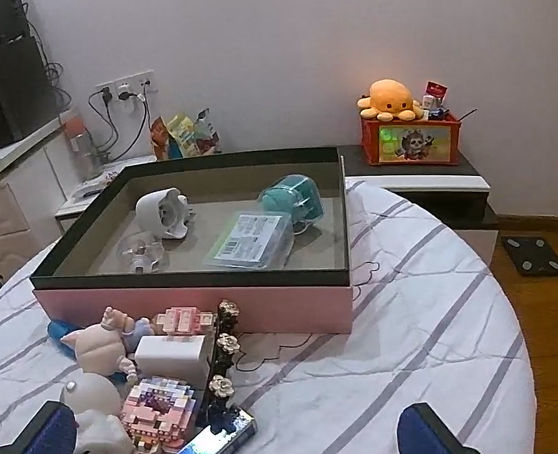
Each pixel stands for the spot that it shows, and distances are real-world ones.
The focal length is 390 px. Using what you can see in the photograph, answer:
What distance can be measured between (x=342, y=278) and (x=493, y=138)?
144.4 centimetres

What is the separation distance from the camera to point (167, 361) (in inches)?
9.21

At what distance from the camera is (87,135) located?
134.6cm

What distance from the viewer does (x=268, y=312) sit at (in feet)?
0.903

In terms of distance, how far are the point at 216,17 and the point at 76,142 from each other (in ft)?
2.274

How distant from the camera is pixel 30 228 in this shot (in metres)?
1.068

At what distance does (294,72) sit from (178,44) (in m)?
0.423

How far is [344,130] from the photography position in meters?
1.408

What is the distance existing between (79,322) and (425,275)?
0.315 metres

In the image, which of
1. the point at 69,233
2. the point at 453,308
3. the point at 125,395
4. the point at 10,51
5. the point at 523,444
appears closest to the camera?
the point at 523,444

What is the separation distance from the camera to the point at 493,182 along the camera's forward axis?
146.0 cm

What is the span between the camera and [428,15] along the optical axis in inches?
45.43

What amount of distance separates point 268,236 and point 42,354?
231 millimetres

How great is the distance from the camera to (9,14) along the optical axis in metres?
0.984

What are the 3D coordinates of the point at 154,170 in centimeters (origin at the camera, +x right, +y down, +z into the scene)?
(-15.8, -7.7, 47.9)

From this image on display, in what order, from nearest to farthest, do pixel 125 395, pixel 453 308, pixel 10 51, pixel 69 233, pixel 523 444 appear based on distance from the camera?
pixel 523 444, pixel 125 395, pixel 453 308, pixel 69 233, pixel 10 51

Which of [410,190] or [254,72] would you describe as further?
[254,72]

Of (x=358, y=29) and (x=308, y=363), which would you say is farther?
(x=358, y=29)

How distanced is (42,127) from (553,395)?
189.4cm

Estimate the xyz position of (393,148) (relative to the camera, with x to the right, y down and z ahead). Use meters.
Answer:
(0.376, -0.266, 1.223)

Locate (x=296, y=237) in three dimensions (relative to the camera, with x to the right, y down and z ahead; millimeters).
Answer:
(18, 10, 386)

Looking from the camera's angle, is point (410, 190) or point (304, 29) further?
point (304, 29)

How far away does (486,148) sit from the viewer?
1.389 m
